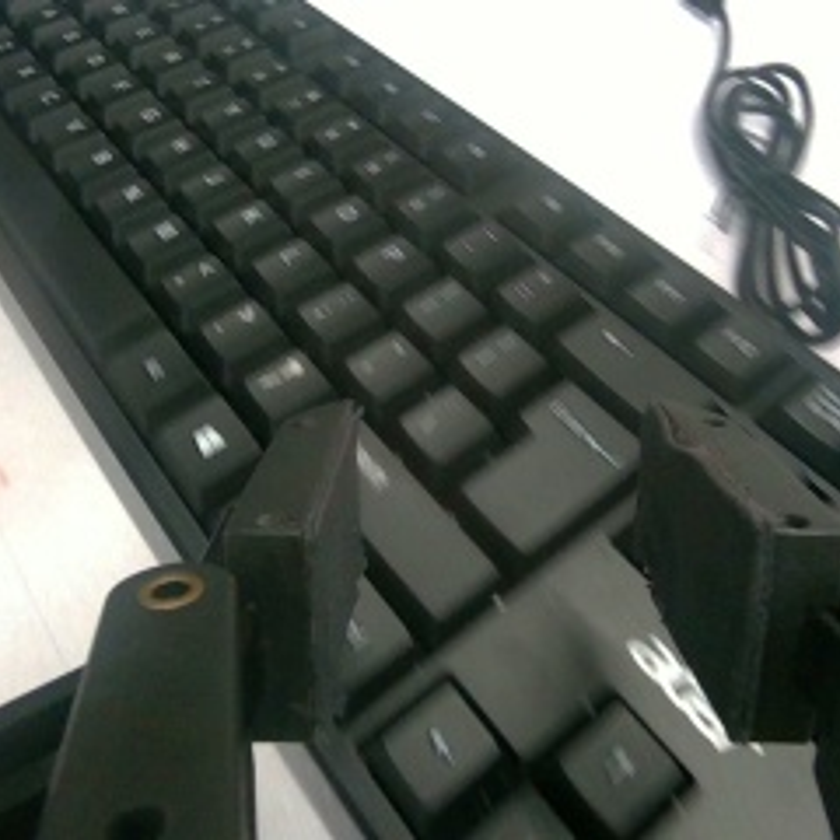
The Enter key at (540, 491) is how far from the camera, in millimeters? Roughly 140 millimeters.
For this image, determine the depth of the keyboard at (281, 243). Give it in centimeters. Roughly 18.3 centimeters.
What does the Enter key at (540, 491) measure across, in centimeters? Roughly 2.0 centimeters.
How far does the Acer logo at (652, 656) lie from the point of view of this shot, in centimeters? Roughly 12.6 centimeters.
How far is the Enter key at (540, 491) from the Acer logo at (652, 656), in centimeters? Roughly 3.4 centimeters.
